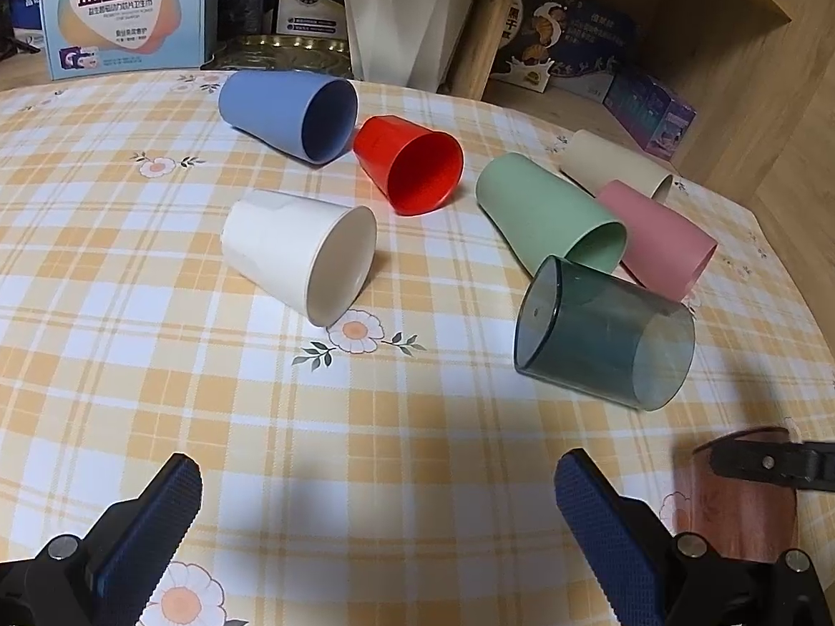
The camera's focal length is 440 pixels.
**Question:** If the robot visits the green cup @ (551, 222) first and then the blue cup @ (290, 114), which way does it travel between them, left or right?
A: left
B: right
**Answer:** A

**Question:** If the arm was aimed at the green cup @ (551, 222) but stopped at the blue cup @ (290, 114), on which side of its target did it miss, right or left?
A: left
B: right
**Answer:** A

**Question:** If the pink cup @ (658, 236) were nudged slightly leftward in the image, would it get farther sideways from the red cup @ (411, 172)?
A: yes
B: no
**Answer:** B

**Question:** If you crop this photo a little at a time from the bottom edge, which of the green cup @ (551, 222) or the blue cup @ (290, 114) gets cut off first?
A: the blue cup
B: the green cup
**Answer:** B

